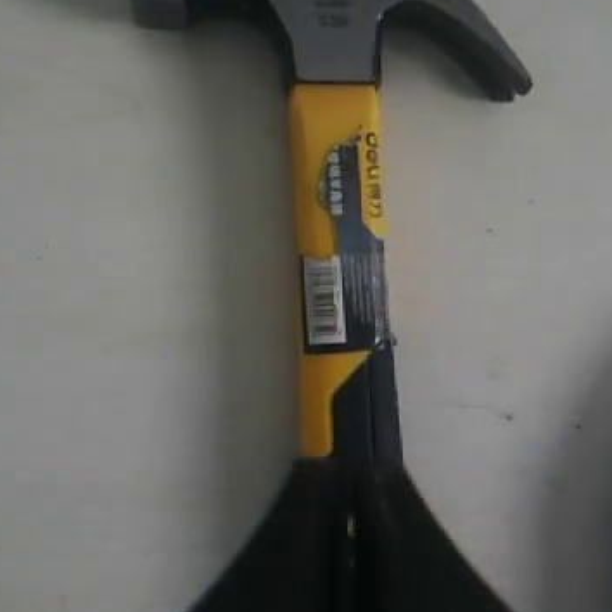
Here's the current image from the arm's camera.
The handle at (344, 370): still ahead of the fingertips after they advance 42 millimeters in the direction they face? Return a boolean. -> true
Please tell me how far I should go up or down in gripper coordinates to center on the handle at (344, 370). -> down by 24 millimeters
